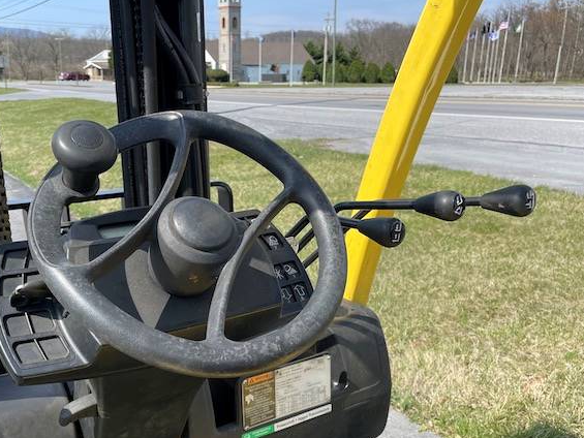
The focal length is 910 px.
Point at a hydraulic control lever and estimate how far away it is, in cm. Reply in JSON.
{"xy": [508, 200], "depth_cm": 116.7}
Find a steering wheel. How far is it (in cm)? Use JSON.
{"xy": [142, 334], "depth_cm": 84.2}
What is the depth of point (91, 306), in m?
0.849
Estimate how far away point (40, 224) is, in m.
0.901
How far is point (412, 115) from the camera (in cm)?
145.9
